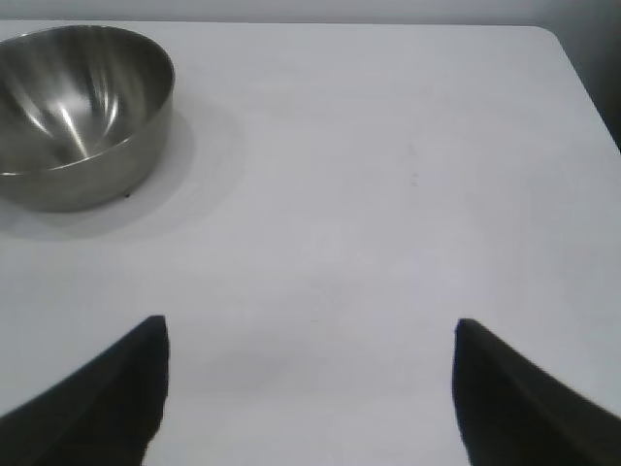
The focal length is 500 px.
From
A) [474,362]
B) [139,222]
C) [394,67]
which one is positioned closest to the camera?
[474,362]

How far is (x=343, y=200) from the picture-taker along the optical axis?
0.45 metres

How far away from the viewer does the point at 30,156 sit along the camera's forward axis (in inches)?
18.76

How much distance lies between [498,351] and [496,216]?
35.9 centimetres

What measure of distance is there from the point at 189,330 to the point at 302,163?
0.20 metres

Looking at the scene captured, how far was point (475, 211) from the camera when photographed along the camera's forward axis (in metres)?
0.44

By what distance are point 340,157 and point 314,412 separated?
25.2cm

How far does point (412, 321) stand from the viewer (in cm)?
36.9

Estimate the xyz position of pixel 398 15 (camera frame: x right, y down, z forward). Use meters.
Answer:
(0.119, -0.291, 0.704)

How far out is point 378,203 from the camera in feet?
1.48

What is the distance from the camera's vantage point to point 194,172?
480 millimetres

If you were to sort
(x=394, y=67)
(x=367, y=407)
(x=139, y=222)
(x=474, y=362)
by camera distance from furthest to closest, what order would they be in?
1. (x=394, y=67)
2. (x=139, y=222)
3. (x=367, y=407)
4. (x=474, y=362)

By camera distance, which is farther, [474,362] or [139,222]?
[139,222]

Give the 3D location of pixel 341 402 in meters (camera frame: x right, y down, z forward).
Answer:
(0.018, 0.119, 0.330)

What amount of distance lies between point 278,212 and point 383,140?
0.469 feet

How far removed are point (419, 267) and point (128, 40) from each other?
35.9 centimetres

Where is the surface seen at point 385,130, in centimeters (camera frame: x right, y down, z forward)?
(7.5, -9.6, 51.9)

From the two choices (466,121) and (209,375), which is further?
(466,121)

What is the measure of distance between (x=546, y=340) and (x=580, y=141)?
243 millimetres

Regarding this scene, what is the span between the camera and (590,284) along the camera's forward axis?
39.1 cm

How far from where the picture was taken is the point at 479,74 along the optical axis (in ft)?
1.92

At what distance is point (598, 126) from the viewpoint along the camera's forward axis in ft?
1.71
